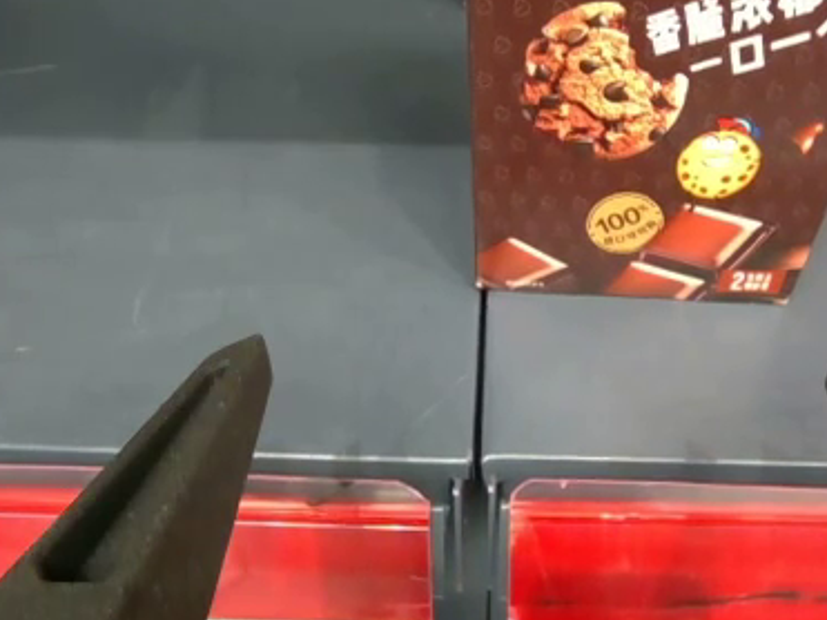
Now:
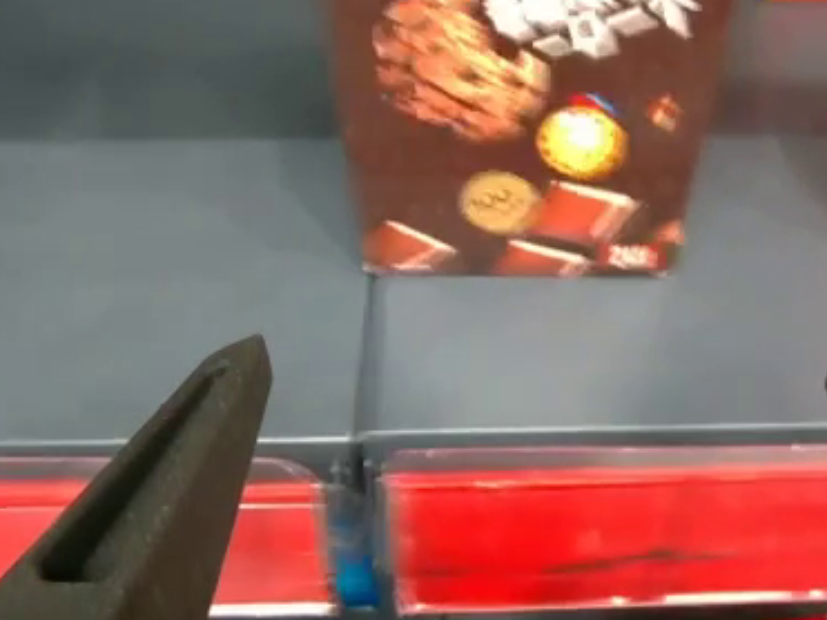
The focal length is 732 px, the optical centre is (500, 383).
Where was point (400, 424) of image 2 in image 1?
[519, 449]
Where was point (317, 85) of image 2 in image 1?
[417, 91]
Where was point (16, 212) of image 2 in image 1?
[122, 212]
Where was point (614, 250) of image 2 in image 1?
[737, 276]
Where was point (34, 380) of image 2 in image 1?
[147, 385]
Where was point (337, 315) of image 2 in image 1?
[449, 331]
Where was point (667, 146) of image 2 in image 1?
[808, 171]
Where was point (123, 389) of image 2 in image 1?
hidden
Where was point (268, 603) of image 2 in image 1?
out of view
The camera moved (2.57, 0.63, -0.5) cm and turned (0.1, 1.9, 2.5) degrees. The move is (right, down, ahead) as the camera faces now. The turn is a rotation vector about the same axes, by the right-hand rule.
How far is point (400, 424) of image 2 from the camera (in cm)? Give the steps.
Same point in image 1: (519, 449)
Lens distortion: small
With the camera's turn undone = (519, 449) rotated by (-0.1, -1.9, -2.5) degrees = (498, 450)
Parallax in x = 498 - 400 = 98 px
Pixels from centre = 498 - 500 = -2 px
Depth = (focal length × move right - pixels from centre × move ahead) / parallax = (732 × 2.57 - (-2) × (-0.5)) / 98 = (1881.24 - 1) / 98 = 1880.24 / 98 = 19.2 cm
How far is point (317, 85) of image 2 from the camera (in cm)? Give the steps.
Same point in image 1: (417, 91)
Lens distortion: small
With the camera's turn undone = (417, 91) rotated by (-0.1, -1.9, -2.5) degrees = (380, 96)
Parallax in x = 380 - 317 = 63 px
Pixels from centre = 380 - 500 = -120 px
Depth = (focal length × move right - pixels from centre × move ahead) / parallax = (732 × 2.57 - (-120) × (-0.5)) / 63 = (1881.24 - 60) / 63 = 1821.24 / 63 = 28.9 cm
